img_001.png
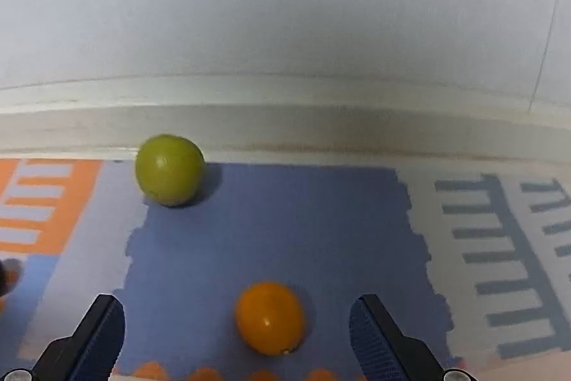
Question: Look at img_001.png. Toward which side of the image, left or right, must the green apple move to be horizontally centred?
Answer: right

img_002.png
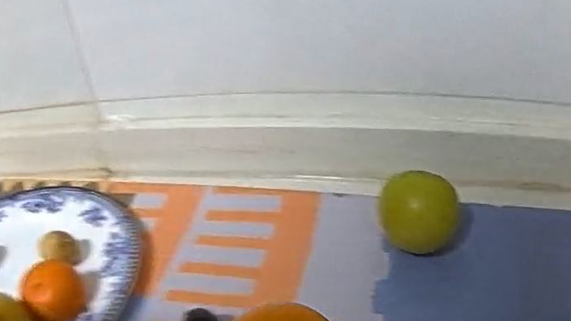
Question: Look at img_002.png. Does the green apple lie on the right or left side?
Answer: right

